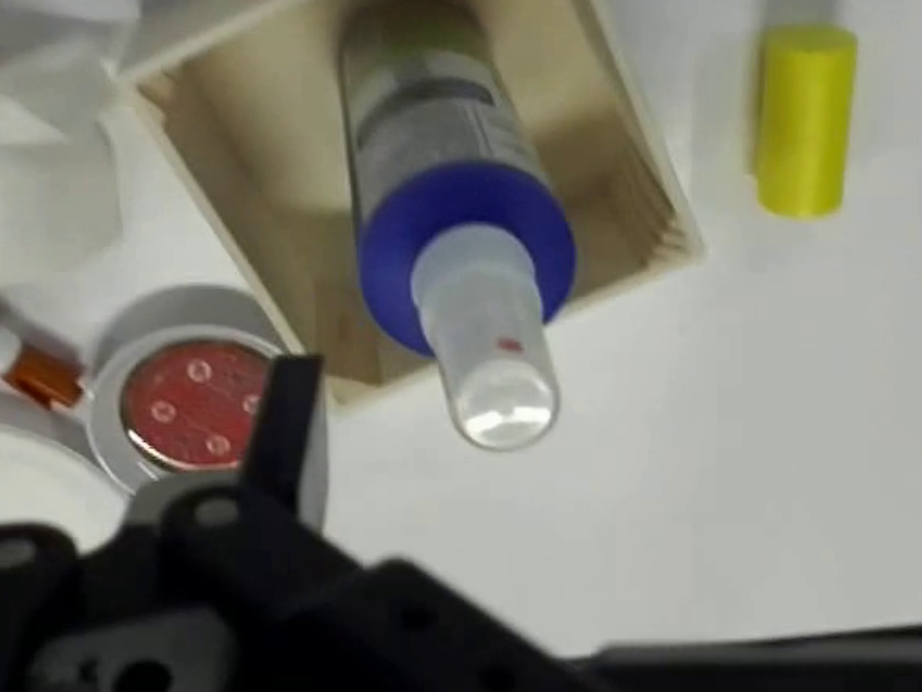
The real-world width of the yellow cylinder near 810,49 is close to 3.0 centimetres.
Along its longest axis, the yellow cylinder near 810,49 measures 6.6 centimetres.
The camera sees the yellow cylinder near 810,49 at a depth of 37.7 centimetres.
